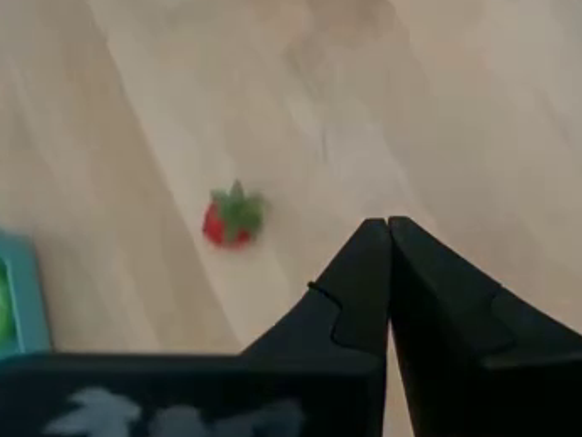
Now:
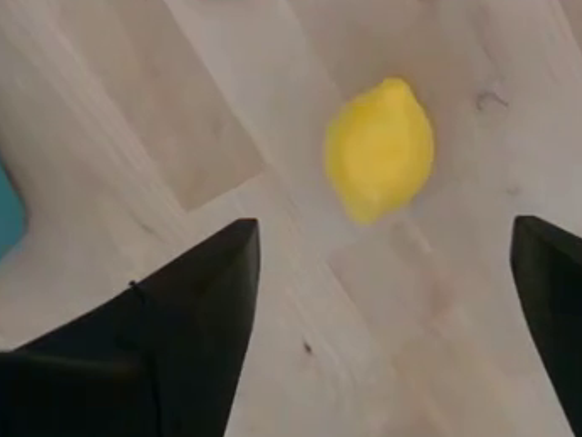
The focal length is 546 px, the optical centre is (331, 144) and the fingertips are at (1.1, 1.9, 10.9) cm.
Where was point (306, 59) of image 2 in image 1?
[287, 301]
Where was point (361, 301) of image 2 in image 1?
out of view
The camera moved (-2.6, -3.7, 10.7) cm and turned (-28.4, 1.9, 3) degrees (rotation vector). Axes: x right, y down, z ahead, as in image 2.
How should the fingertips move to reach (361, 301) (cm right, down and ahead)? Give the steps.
In image 1: out of view, so can't triangulate
Depth ≈ 26.1 cm
Right of the camera = (x - centre x) * depth / focal length = (361 - 331) * 26.1 / 546 = 1.4 cm
Down from the camera = (y - centre y) * depth / focal length = (301 - 144) * 26.1 / 546 = 7.5 cm
From the fingertips = (right, down, depth) - fingertips = (1.4, 7.5, 26.1) - (1.1, 1.9, 10.9) = (0.3, 5.6, 15.2) cm
Would closing now pinch that exact spot? no
